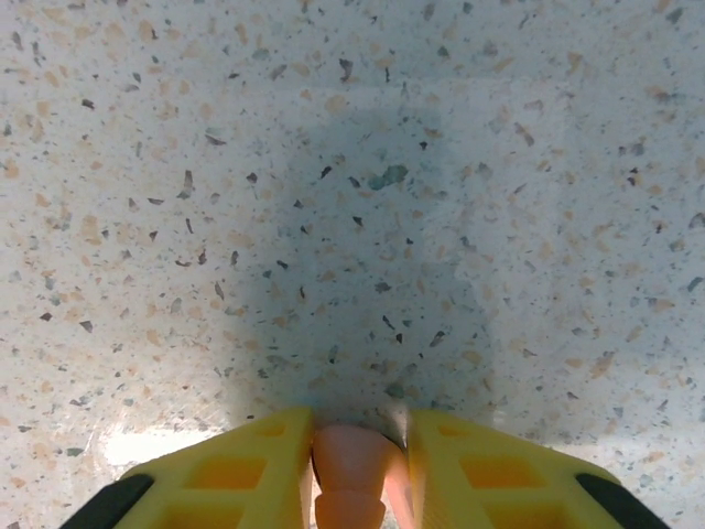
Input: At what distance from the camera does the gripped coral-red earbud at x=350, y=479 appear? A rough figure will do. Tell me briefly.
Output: It's 85 mm away.
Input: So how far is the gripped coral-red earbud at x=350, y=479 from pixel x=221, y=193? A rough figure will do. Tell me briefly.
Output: roughly 62 mm
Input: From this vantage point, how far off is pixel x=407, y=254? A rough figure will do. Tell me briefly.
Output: 85 mm or so.
